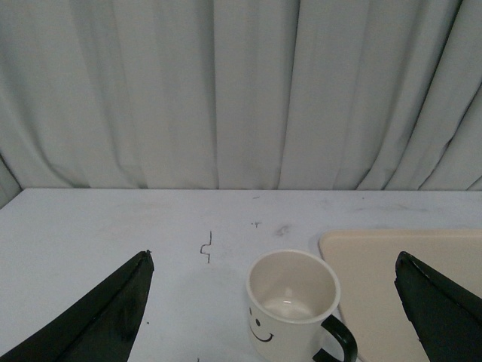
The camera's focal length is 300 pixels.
> With 12 o'clock as straight ahead, which is closer to the direction of the handle for a viewer in front of the camera looking back at it: 9 o'clock or 3 o'clock?
A) 3 o'clock B) 9 o'clock
B
> For someone looking through this camera's viewfinder, is the handle on their left or right?
A) right B) left
A
